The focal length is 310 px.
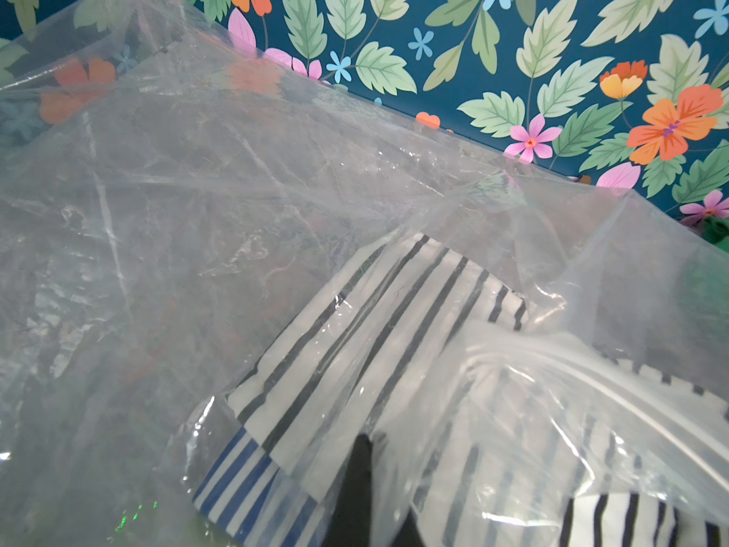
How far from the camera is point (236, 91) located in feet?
1.11

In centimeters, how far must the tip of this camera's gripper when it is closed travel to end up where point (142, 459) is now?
15.5

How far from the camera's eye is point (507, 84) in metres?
0.33

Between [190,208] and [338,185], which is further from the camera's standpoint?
[338,185]

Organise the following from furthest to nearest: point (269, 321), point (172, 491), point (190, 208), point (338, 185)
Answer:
point (338, 185)
point (190, 208)
point (269, 321)
point (172, 491)

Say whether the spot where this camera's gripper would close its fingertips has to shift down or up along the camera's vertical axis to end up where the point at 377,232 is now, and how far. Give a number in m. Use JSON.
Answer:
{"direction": "up", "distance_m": 0.084}

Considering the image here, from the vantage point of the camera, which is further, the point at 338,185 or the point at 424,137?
the point at 424,137

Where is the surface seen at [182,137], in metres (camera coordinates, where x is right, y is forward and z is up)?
(-0.166, 0.292, 0.118)

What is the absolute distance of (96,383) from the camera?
188 mm

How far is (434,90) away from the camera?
0.36 metres

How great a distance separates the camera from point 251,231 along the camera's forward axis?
25.2 centimetres

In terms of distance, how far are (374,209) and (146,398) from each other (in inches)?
8.20

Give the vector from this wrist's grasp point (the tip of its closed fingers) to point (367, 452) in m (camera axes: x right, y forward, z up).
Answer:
(-0.005, -0.013, 0.004)

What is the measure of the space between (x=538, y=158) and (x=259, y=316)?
37.4 cm

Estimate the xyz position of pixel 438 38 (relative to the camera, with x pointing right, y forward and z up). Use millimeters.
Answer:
(82, 326, 239)

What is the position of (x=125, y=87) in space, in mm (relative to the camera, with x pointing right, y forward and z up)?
(-234, 314, 172)

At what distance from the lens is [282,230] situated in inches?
10.11

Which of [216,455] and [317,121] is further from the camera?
[317,121]

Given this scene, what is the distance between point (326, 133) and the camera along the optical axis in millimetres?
329

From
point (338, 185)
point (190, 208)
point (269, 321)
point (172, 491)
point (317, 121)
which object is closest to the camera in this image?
point (172, 491)

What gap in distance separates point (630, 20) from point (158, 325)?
1.506ft

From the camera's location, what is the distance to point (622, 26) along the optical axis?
0.27 meters

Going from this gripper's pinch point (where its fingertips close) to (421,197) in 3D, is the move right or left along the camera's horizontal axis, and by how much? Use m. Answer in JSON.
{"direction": "right", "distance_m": 0.051}

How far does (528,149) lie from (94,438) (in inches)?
18.39

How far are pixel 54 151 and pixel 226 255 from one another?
169 mm

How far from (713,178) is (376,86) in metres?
0.41

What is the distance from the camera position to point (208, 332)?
8.29 inches
